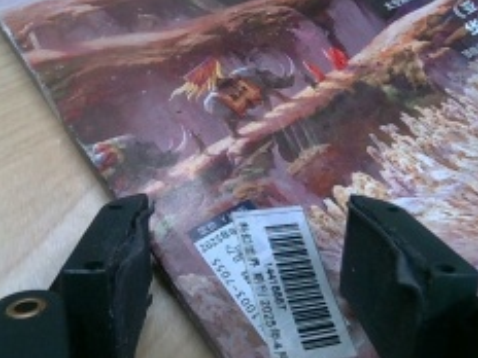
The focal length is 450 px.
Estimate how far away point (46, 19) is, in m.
0.135
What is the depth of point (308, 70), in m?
0.139
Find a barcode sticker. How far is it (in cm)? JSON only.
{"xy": [305, 334], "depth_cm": 8.8}
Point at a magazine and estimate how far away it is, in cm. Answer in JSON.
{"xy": [262, 85], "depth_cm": 13.0}
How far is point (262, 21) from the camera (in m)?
0.153
